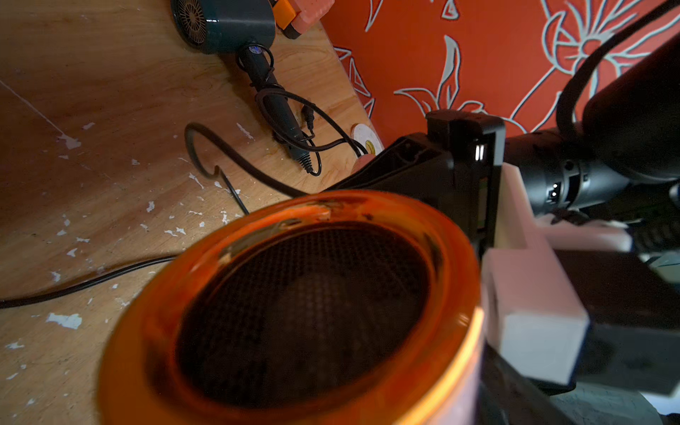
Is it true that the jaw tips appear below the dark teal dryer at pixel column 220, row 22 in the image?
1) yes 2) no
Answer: 1)
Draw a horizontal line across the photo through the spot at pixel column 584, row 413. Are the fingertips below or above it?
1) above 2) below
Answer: 1)
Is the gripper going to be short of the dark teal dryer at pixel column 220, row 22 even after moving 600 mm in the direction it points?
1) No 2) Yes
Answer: 1)
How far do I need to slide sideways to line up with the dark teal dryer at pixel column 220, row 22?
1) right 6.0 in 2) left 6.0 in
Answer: 2)
